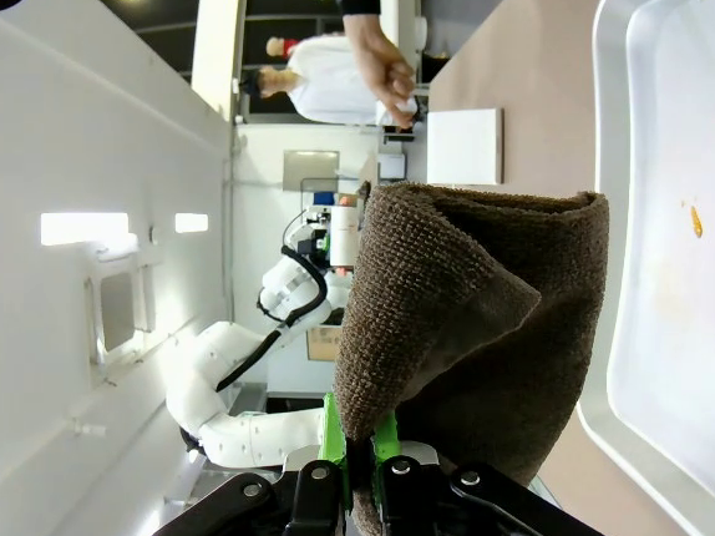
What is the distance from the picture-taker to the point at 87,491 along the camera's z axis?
2.146 meters

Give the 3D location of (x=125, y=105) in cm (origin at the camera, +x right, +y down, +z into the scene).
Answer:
(-165.0, -117.8, 282.8)

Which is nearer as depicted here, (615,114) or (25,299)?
(615,114)

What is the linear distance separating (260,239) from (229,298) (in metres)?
0.869

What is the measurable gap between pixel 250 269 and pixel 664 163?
5823mm

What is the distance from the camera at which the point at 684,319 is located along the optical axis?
0.249 metres

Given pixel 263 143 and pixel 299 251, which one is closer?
pixel 299 251

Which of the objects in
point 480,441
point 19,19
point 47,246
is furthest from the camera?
point 47,246

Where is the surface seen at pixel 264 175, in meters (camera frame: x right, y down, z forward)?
(-1.214, -1.225, 5.834)

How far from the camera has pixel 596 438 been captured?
0.985 ft

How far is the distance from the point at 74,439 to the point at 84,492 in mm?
350

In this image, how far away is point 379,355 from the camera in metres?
0.123

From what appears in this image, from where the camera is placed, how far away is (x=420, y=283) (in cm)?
11.7

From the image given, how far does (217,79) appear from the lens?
16.737 ft

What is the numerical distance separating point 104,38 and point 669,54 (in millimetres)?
3138

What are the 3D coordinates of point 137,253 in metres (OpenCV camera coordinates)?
(-1.637, -0.115, 3.134)

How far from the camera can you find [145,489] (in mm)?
2947

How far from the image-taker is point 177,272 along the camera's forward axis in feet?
13.010

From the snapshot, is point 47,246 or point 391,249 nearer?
point 391,249

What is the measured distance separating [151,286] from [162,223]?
58.6cm

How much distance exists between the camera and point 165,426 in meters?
3.465

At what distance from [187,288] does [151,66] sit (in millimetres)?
2118

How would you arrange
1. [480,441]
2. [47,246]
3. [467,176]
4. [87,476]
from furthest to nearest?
[87,476], [47,246], [467,176], [480,441]
